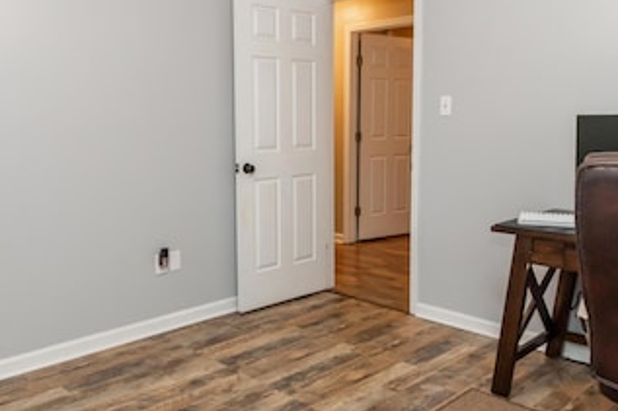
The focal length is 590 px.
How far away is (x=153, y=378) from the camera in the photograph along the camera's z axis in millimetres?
2876

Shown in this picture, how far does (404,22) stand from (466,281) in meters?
2.93

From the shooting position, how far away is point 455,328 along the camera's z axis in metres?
3.59

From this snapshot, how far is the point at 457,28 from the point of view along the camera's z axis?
11.2 ft

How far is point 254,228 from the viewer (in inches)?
149

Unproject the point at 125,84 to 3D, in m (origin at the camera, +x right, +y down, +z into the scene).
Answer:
(-1.01, -0.67, 3.21)

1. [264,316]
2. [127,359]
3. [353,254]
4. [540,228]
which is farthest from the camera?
[353,254]

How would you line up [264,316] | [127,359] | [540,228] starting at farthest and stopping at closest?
[264,316] > [127,359] > [540,228]

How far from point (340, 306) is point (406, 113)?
3.00 m

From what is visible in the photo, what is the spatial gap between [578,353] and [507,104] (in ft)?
4.45

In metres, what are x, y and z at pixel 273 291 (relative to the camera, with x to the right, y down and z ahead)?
(-0.24, 0.56, 3.93)

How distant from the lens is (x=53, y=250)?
3018 millimetres

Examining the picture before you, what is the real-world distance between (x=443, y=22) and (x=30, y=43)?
226cm

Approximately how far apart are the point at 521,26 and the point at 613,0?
0.45 m

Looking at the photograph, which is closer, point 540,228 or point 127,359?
point 540,228

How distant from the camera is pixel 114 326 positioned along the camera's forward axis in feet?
10.8

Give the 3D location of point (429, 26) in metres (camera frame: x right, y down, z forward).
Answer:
(0.72, -1.07, 3.52)

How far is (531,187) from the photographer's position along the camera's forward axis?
3.21 m

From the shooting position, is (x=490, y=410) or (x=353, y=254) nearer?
(x=490, y=410)

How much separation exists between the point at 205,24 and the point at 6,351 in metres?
2.10

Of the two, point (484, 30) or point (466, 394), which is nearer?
point (466, 394)

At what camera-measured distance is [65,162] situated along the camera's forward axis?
3.01 meters

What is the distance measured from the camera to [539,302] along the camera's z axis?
290 cm
